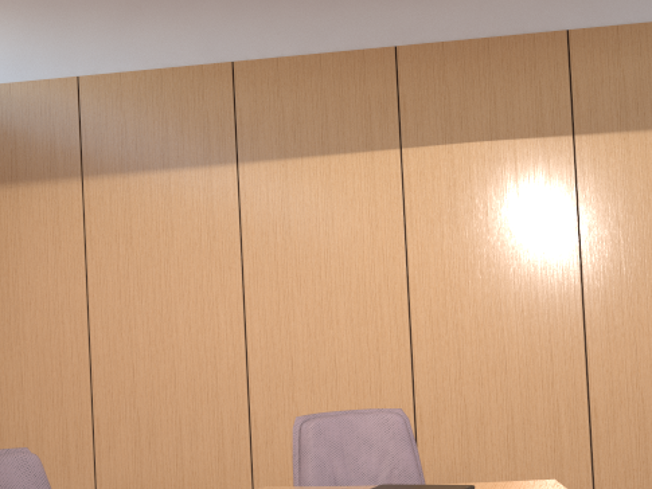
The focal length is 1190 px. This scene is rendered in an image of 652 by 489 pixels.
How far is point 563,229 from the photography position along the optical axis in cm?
731

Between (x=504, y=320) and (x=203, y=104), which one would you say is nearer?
(x=504, y=320)

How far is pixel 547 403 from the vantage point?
23.9 feet

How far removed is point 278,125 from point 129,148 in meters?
1.03

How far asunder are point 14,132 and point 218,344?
2.04 m

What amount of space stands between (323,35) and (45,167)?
2.09m

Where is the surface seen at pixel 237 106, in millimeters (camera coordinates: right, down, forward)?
(-576, -898, 7854)

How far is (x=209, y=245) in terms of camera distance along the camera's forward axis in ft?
25.8

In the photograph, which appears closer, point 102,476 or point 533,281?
point 533,281

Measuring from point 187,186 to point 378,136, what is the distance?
131cm

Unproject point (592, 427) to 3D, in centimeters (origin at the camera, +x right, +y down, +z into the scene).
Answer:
(163, 112, 721)

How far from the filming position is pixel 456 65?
24.7 feet

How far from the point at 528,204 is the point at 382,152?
3.25ft

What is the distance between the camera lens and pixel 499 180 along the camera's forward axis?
24.4 feet

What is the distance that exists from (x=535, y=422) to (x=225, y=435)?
2010 mm

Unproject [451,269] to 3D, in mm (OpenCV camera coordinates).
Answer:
(787, 157, 7465)

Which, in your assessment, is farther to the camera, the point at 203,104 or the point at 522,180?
the point at 203,104

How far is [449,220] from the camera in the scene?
24.5 ft

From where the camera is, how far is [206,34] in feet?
26.0

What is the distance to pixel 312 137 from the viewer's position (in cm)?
772

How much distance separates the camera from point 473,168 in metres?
7.46
